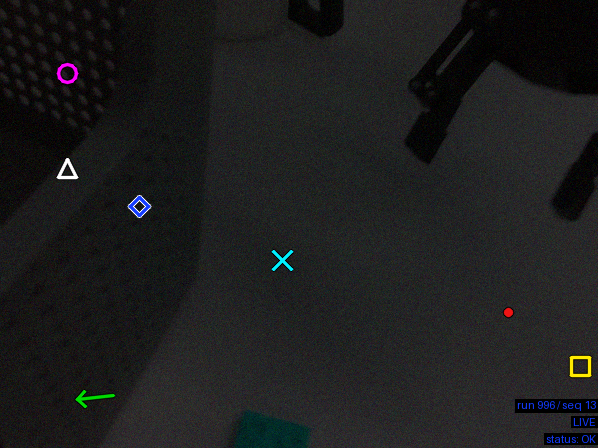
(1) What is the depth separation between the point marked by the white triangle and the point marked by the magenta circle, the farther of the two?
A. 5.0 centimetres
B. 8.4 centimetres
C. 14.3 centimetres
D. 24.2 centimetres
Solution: C
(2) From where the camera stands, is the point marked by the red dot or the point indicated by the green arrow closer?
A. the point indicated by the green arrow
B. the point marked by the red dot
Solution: A
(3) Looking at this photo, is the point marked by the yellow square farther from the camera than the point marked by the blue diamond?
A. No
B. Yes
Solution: B
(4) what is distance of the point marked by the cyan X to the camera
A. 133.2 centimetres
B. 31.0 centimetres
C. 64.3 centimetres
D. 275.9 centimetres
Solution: B
